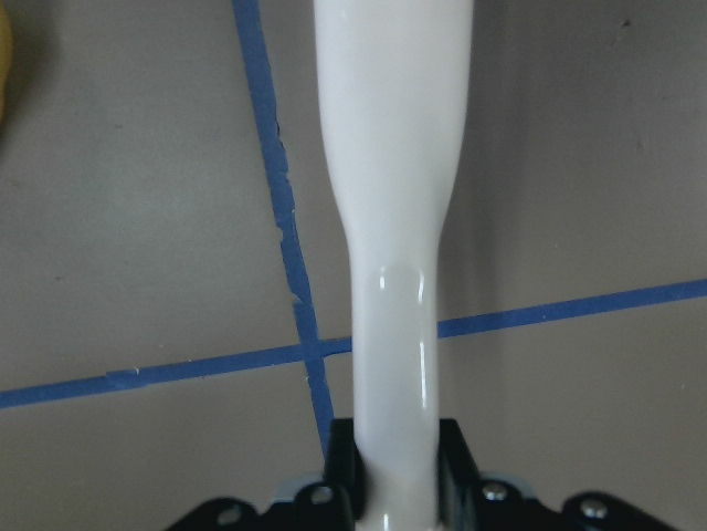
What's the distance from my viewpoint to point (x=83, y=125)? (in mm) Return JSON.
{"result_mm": 210}
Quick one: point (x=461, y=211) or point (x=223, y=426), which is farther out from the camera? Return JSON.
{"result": "point (x=223, y=426)"}
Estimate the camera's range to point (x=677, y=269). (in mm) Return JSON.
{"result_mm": 256}
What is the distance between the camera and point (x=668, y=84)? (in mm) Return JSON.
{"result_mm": 221}
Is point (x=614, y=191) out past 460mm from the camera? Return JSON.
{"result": false}
